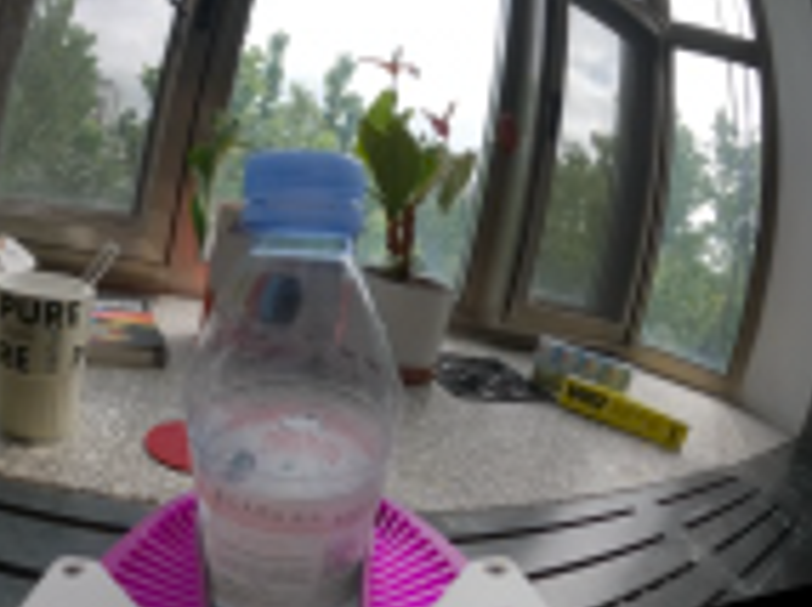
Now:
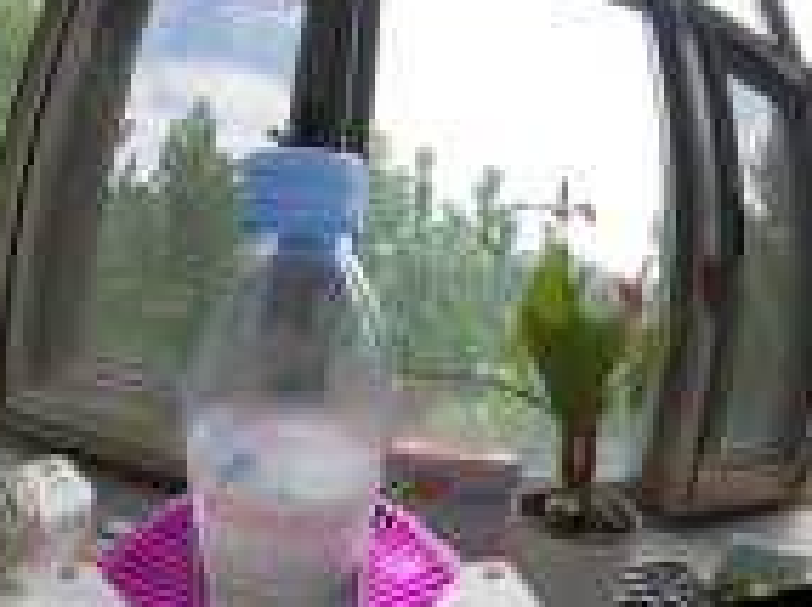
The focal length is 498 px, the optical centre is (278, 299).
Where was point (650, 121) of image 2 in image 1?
[490, 28]
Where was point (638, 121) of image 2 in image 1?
[479, 26]
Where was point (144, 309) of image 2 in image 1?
[56, 135]
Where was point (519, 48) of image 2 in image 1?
out of view
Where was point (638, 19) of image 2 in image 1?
out of view
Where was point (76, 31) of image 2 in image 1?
out of view
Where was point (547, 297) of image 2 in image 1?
[378, 126]
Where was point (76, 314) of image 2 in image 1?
out of view
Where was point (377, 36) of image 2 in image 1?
out of view
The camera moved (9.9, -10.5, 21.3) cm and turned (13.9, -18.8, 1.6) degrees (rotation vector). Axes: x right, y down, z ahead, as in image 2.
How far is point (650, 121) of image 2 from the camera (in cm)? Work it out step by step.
In image 1: (490, 28)
Lens distortion: too large to triangulate
Depth ≈ 75.5 cm
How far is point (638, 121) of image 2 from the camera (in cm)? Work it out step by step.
In image 1: (479, 26)
Lens distortion: too large to triangulate
Depth ≈ 75.9 cm
